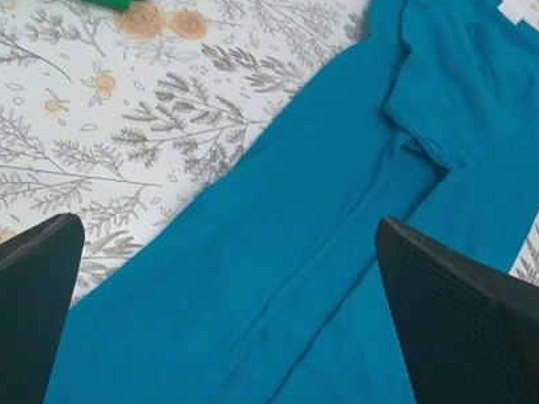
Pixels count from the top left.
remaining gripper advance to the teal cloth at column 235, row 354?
Still 3.9 cm.
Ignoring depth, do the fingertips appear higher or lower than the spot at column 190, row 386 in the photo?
In the photo, the fingertips appear higher than the spot at column 190, row 386.
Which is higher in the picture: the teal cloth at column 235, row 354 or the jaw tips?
In the picture, the jaw tips appear higher than the teal cloth at column 235, row 354.
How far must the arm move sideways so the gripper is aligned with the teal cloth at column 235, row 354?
Roughly 0.5 cm right for the teal cloth at column 235, row 354.
